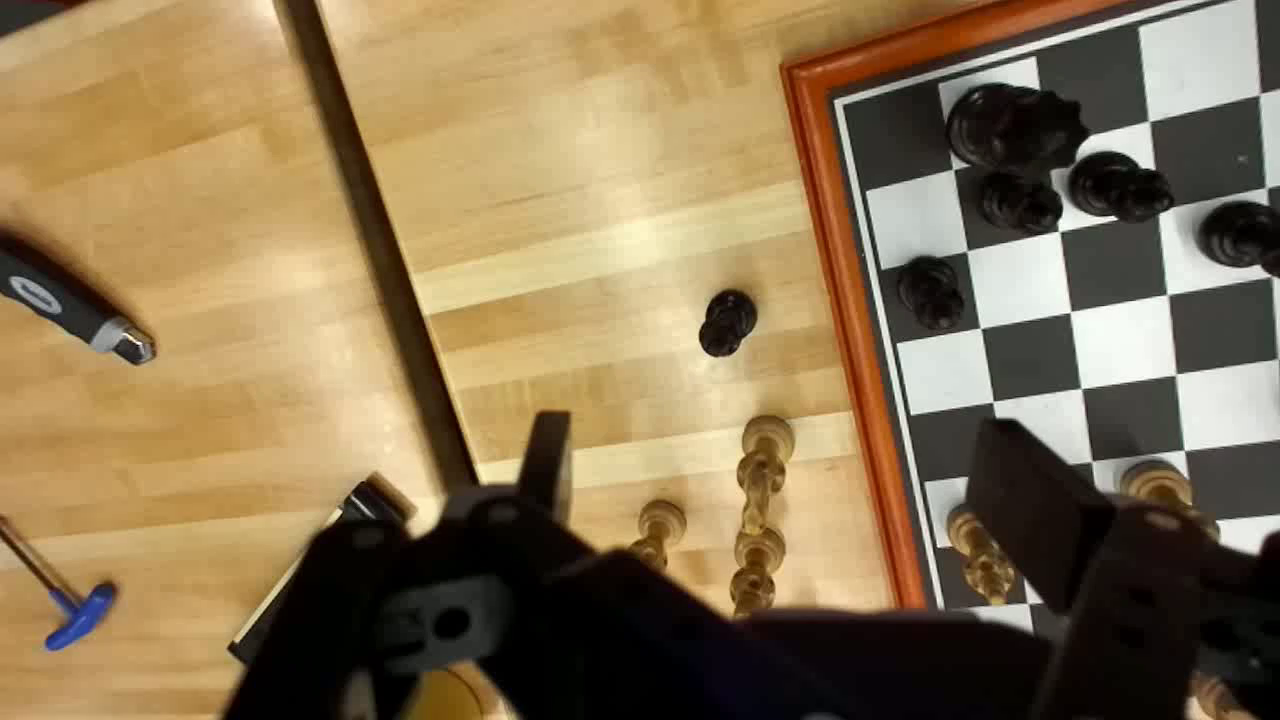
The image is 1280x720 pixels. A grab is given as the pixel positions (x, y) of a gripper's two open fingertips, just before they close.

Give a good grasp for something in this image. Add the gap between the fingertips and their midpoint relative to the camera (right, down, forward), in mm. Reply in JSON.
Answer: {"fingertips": [[1093, 236], [1143, 138]], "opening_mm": 42, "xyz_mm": [199, -72, 307]}

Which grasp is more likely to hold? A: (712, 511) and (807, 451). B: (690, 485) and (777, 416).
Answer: A

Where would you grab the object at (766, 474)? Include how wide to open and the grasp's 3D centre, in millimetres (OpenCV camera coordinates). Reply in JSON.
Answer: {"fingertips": [[722, 469], [797, 488]], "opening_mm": 39, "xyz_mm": [61, 61, 380]}

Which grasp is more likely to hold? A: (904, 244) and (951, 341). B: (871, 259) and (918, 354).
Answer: A

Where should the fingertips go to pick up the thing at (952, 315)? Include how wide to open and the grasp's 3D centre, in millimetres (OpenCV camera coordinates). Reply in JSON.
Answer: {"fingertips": [[883, 307], [978, 273]], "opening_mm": 44, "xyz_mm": [136, -33, 346]}

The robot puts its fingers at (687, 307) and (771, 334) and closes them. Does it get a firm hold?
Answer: Yes

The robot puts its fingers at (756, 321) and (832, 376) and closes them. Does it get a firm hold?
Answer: No

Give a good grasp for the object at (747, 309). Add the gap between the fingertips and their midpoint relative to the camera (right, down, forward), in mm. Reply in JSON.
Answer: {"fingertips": [[694, 301], [764, 339]], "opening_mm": 43, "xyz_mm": [47, -22, 391]}

